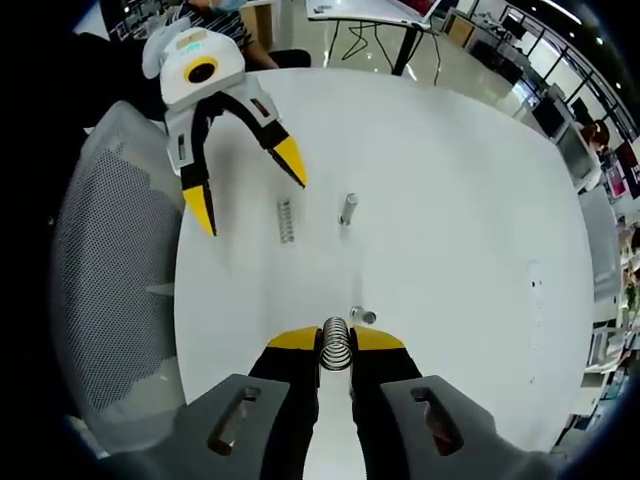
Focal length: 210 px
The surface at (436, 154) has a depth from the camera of 30 centimetres.
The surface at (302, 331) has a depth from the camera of 10 centimetres.
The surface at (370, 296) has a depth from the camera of 23 centimetres.
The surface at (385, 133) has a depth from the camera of 31 centimetres.
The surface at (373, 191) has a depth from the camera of 27 centimetres.
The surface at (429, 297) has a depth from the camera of 23 centimetres.
